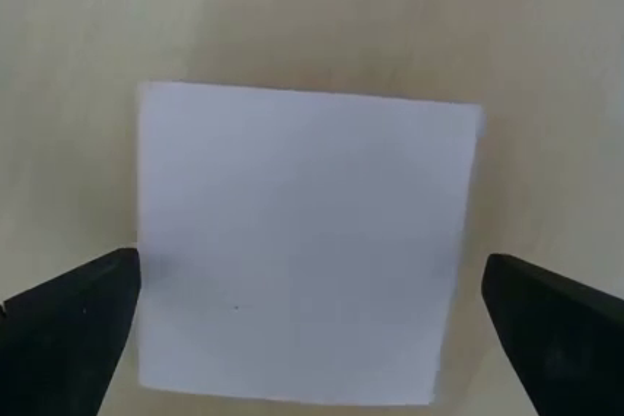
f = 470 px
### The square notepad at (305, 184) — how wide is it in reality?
Around 8 centimetres

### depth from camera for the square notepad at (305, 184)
Around 12 centimetres

